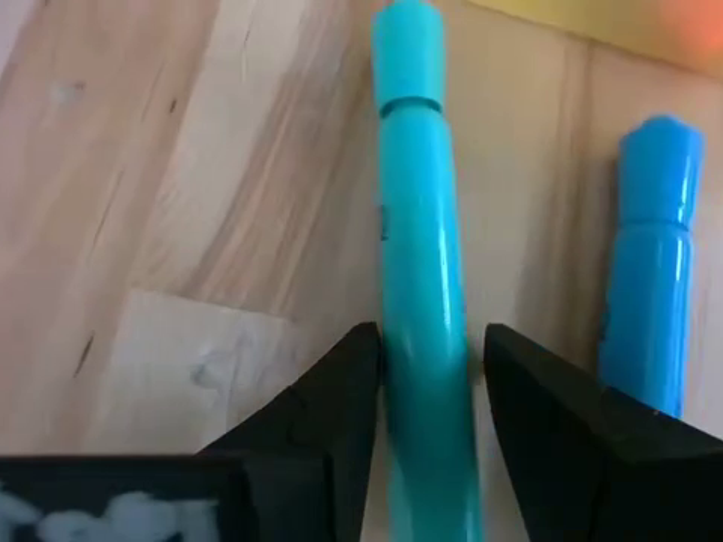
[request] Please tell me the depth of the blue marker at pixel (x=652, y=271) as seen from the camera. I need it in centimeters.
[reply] 9.7 cm
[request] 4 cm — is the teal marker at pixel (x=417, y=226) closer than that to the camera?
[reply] No
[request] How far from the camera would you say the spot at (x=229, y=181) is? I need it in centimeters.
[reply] 11.0 cm
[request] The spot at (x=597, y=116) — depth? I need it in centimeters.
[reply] 11.8 cm
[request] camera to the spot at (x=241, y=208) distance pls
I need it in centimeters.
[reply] 10.9 cm
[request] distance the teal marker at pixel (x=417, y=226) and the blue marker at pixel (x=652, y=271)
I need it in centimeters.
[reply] 5.0 cm
